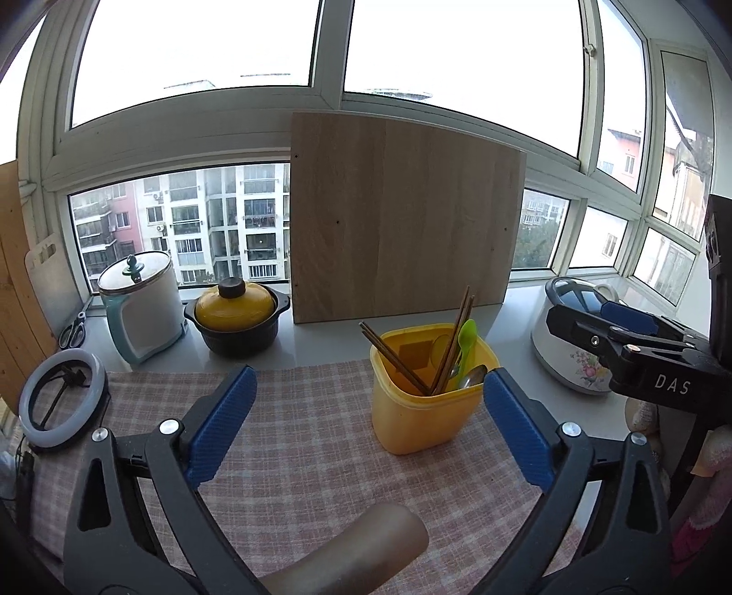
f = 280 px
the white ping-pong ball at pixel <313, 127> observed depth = White ping-pong ball not visible.
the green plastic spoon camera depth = 331 millimetres.
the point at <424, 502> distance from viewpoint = 266 millimetres.
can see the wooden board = True.
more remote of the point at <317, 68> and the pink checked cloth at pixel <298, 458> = The point at <317, 68>.
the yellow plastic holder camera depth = 251 millimetres.
